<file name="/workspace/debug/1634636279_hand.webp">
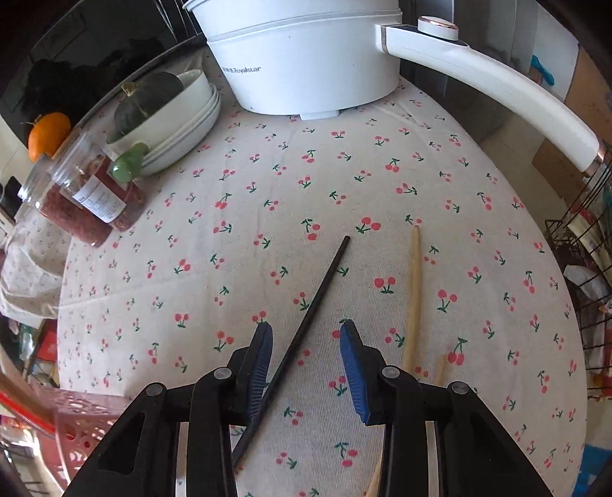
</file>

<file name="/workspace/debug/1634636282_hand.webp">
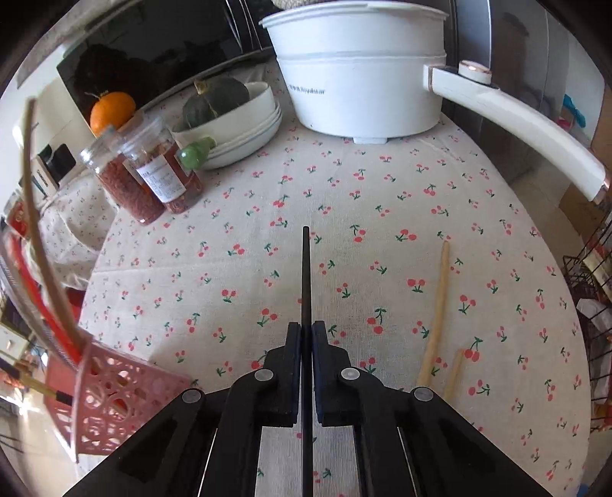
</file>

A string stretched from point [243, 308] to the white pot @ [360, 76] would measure 0.24 m.
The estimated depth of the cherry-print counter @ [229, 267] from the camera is 0.20 m.
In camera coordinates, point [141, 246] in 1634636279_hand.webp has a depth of 0.20 m.
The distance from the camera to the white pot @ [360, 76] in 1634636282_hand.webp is 0.17 m.
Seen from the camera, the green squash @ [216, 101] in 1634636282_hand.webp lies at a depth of 0.23 m.
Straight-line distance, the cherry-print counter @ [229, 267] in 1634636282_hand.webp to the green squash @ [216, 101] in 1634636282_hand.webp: 0.22 m.
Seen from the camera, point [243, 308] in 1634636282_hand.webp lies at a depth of 0.18 m.
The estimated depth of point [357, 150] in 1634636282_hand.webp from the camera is 0.25 m.
